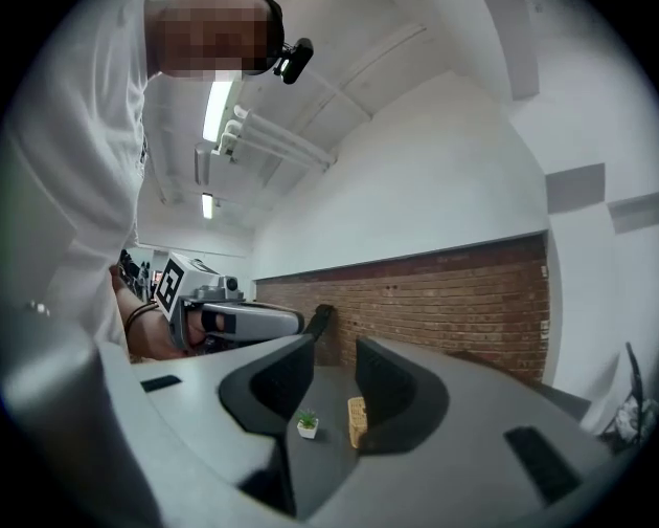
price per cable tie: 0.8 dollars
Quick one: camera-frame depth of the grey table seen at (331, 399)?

52 centimetres.

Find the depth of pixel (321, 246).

183 centimetres.

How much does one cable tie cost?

One cable tie costs 0.8 dollars.

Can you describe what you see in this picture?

Between my dark gripper jaws there is a small potted plant and a tan object on a grey surface, while a person in a white top holds another device on the left in a room with white walls and a strip of brick.

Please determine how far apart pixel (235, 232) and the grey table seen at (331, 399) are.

516 centimetres.

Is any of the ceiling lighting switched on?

Yes, the ceiling lights are on.

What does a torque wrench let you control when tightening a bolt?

It lets you control how much torque is applied to the bolt.

